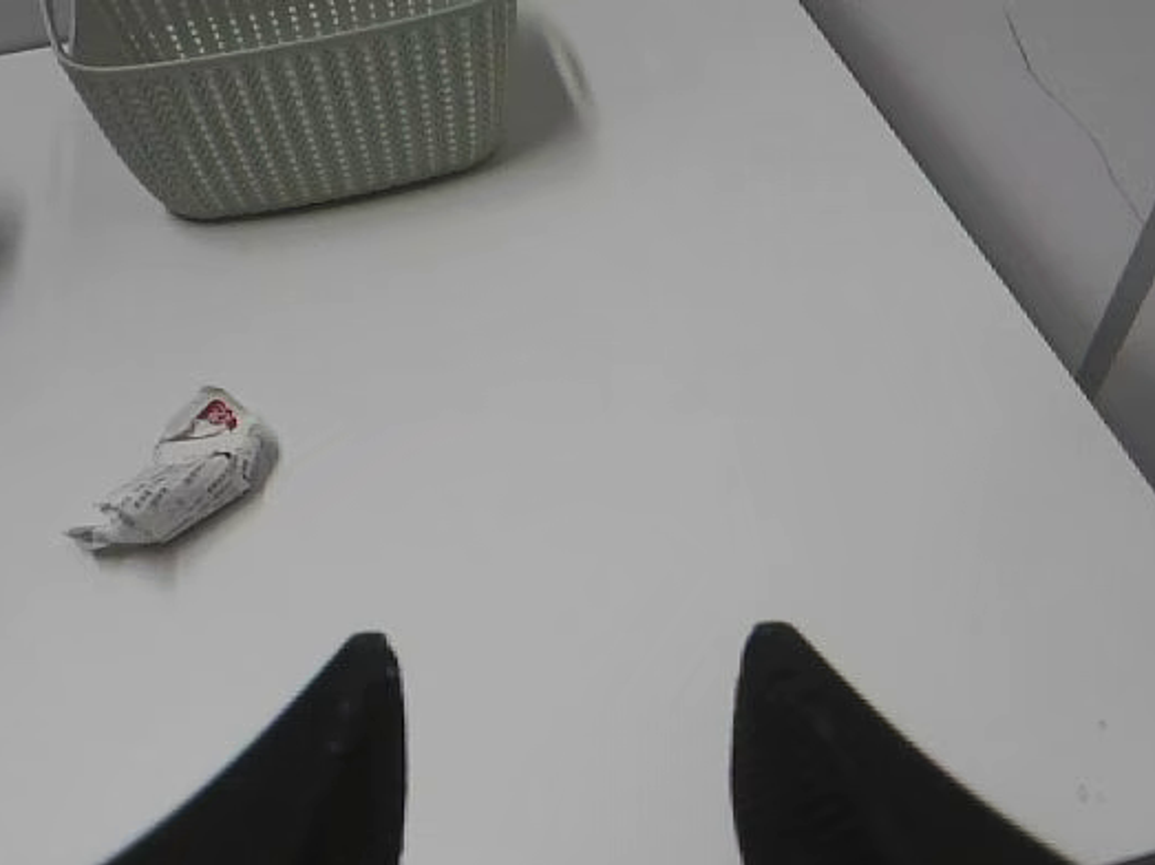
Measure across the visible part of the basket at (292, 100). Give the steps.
Actual size ≈ 17.1 cm
Edge pixels: (91, 111), (502, 111)
Size in pixels = 502 - 91 = 411 px
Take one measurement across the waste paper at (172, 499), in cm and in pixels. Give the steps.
Actual size ≈ 6.7 cm
Edge pixels: (126, 550), (253, 412)
Size in pixels = √((253 - 126)² + (550 - 412)²) = 188 px
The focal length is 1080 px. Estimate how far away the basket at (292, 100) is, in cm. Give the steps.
Depth = focal length × actual size / size in pixels = 1080 × 17.1 / 411 = 44.9 cm
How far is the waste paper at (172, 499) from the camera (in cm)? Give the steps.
Depth = focal length × actual size / size in pixels = 1080 × 6.7 / 188 = 38.5 cm
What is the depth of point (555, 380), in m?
0.435
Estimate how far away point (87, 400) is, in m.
0.442
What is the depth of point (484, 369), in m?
0.440
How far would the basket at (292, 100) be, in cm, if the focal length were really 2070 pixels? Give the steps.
Depth = focal length × actual size / size in pixels = 2070 × 17.1 / 411 = 86.1 cm
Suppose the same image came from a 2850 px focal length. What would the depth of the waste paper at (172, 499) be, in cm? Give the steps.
Depth = focal length × actual size / size in pixels = 2850 × 6.7 / 188 = 101.6 cm
